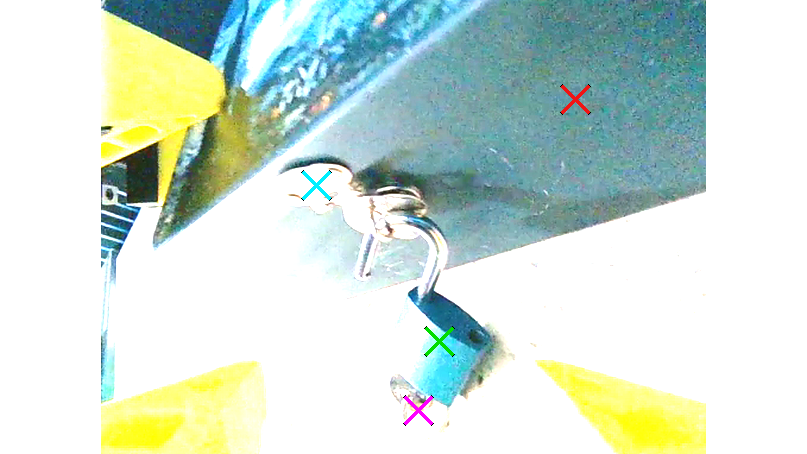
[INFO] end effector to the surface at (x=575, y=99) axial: 9 millimetres.
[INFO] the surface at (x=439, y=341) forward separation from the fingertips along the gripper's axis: 23 millimetres.
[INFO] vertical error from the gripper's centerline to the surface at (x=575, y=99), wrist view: Up by 55 millimetres.
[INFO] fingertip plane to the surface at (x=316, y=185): 27 millimetres.
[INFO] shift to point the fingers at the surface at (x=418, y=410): Right by 8 millimetres / down by 43 millimetres.
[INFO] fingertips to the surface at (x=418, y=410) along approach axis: 30 millimetres.
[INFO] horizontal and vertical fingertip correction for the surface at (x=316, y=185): Left by 17 millimetres / up by 31 millimetres.
